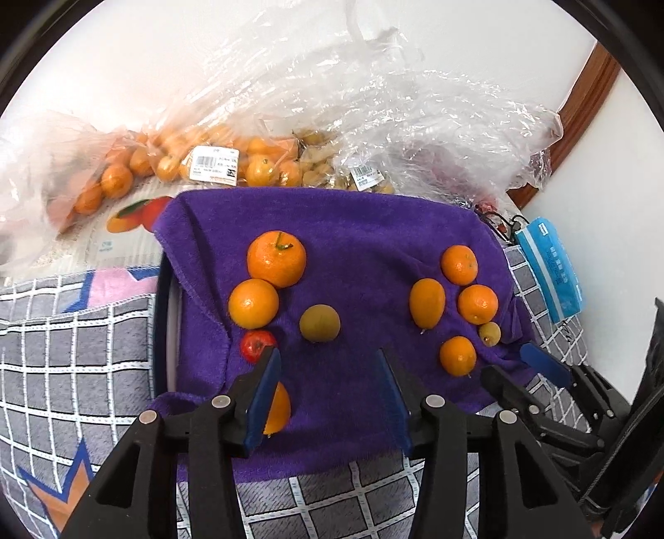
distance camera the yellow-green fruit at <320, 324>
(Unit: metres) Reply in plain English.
Approximately 0.170 metres.

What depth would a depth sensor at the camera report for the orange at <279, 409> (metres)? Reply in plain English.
I'd estimate 0.133 metres.

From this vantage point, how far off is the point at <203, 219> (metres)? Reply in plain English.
About 0.186 metres from the camera.

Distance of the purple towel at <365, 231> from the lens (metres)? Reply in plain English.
Somewhere near 0.242 metres.

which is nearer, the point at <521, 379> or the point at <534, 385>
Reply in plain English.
The point at <521, 379> is the nearer one.

